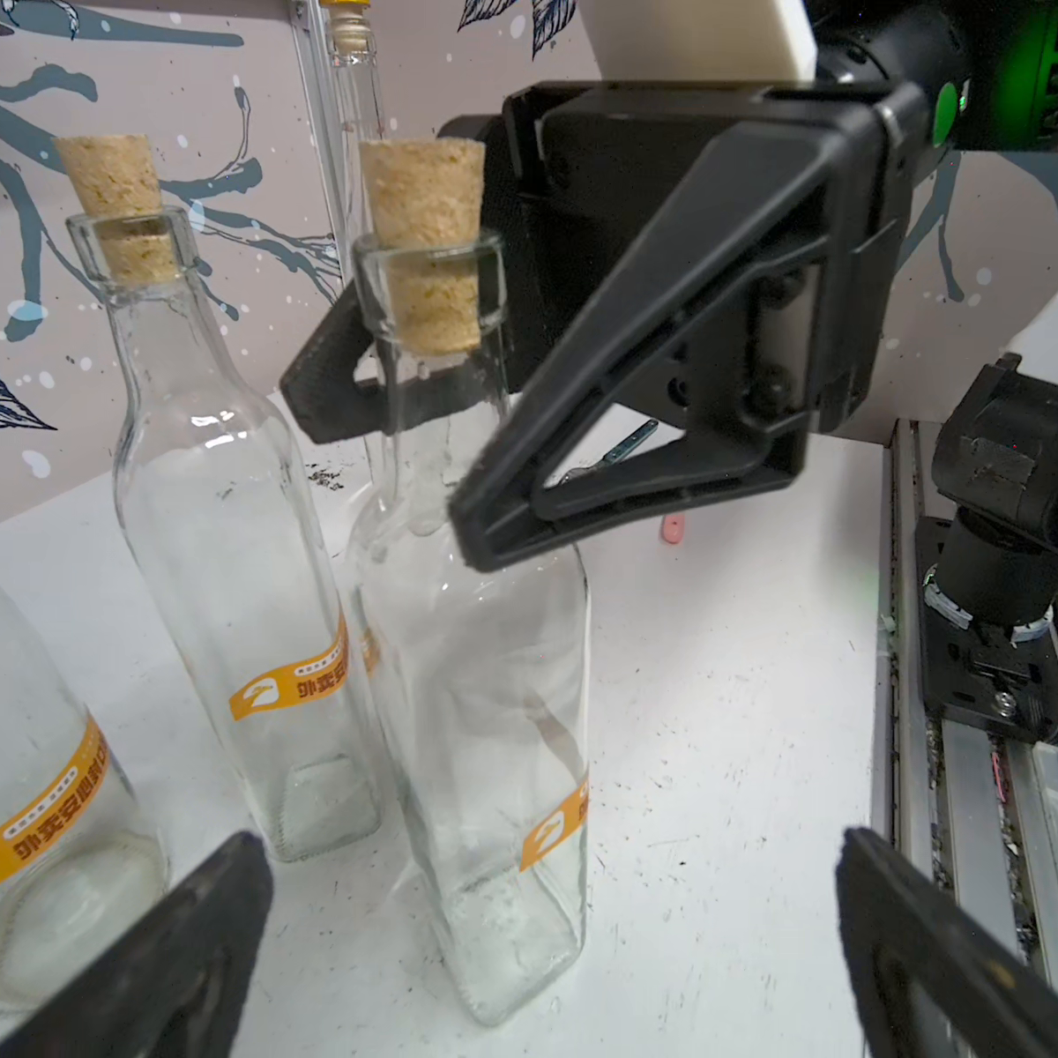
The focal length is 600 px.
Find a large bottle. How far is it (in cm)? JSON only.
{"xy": [212, 490], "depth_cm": 18.8}
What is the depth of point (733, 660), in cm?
37.9
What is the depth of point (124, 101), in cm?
59.0
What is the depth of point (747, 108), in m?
0.108
